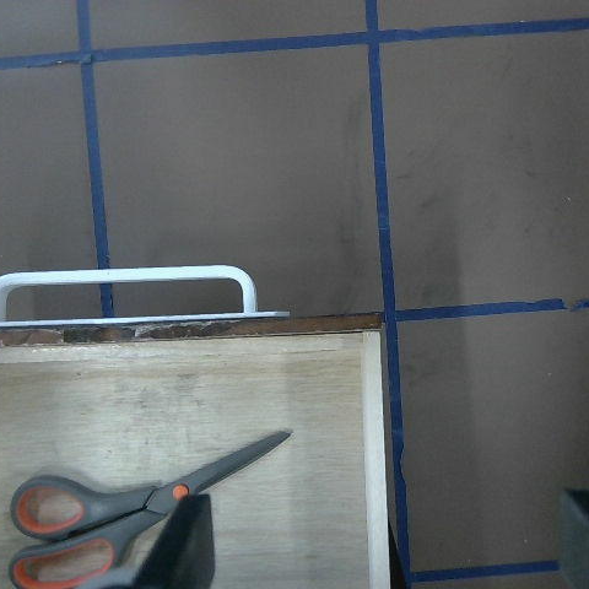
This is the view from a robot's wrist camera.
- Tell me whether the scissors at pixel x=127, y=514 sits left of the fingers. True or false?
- true
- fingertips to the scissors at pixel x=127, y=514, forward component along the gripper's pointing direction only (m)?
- 0.208m
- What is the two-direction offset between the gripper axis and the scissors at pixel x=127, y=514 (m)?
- 0.153m to the left, then 0.107m down
